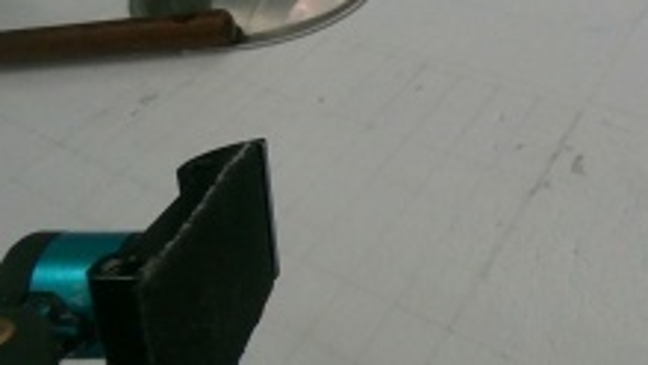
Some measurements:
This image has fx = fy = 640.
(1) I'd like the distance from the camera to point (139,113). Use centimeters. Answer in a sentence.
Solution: The distance from the camera to point (139,113) is 31.1 cm.
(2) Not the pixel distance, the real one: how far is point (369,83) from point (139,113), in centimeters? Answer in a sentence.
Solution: The segment joining point (369,83) and point (139,113) has a length of 10.6 cm.
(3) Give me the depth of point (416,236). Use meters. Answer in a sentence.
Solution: The estimated depth of point (416,236) from the camera is 0.230 m.
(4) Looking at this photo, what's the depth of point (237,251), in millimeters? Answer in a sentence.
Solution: Point (237,251) sits 90 mm from the camera.
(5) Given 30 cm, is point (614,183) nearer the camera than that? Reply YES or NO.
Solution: YES
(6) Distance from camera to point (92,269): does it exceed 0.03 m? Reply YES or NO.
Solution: YES
